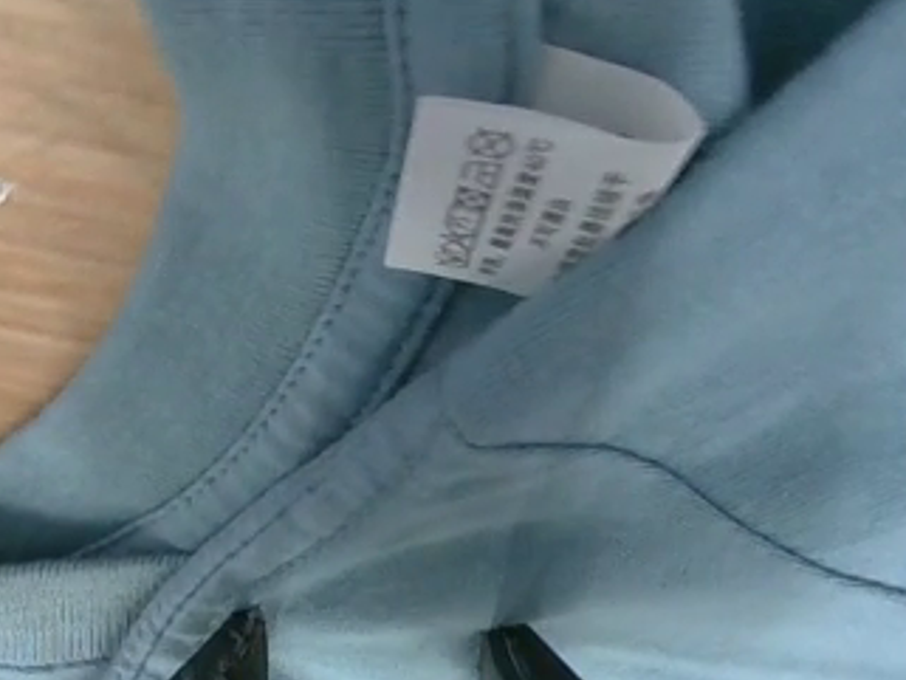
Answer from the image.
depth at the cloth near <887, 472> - 124 mm
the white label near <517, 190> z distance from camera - 101 mm
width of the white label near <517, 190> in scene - 23 mm
